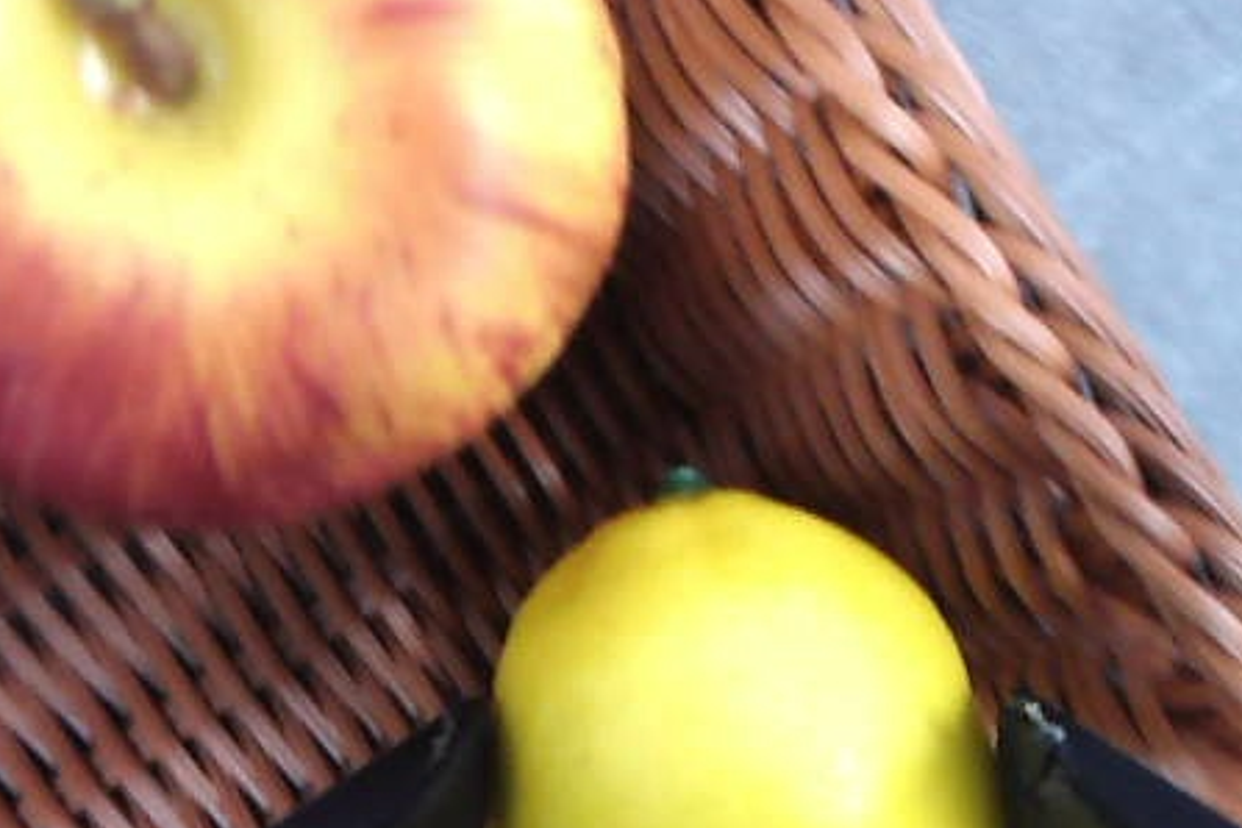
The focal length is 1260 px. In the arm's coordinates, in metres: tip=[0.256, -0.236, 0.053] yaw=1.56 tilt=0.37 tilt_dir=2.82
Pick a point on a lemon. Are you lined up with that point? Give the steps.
Lemon: pixel (743, 826)
Going straight down, the gripper lands at: (748, 737)
Gap right in the image ~ -0.004 m
Gap up in the image ~ -0.002 m
Image right, in the arm's axes = (cos(yaw), sin(yaw)) = (cos(1.56), sin(1.56)) = (0.011, 1.000)
Image up, in the arm's axes = (-sin(yaw), cos(yaw)) = (-1.000, 0.011)
Move = gap right * image right + gap up * image up = -0.004 * (0.011, 1.000) + (-0.002) * (-1.000, 0.011) = (0.002, -0.004) m
Goal = tip + move = (0.256, -0.236) + (0.002, -0.004) = (0.258, -0.240) m
Length of the move = sqrt(0.002**2 + (-0.004)**2) = 0.004 m
Lined up (within 0.02 m)? 0.004 < 0.02, so yes
